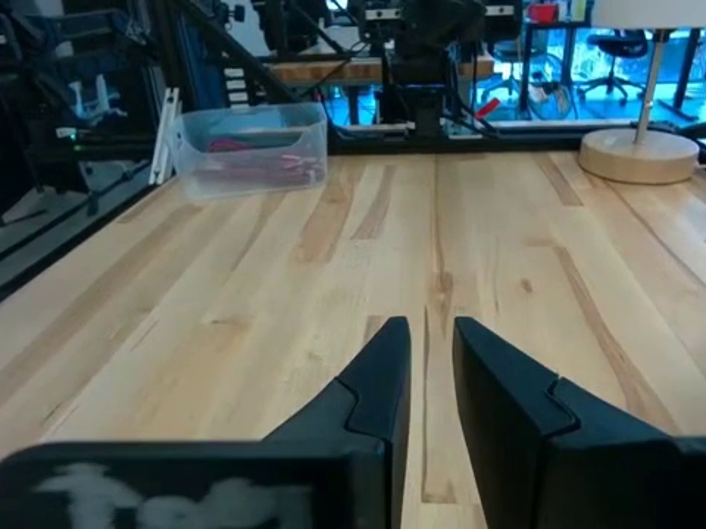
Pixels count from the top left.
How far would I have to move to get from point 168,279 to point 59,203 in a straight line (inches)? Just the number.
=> 123.8
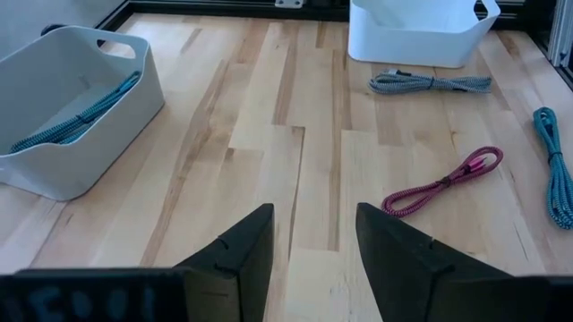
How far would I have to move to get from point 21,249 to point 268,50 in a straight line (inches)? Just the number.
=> 15.8
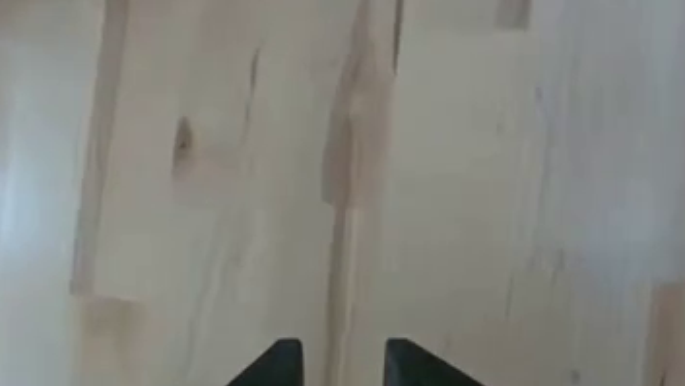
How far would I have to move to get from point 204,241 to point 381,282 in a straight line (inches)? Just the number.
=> 2.9
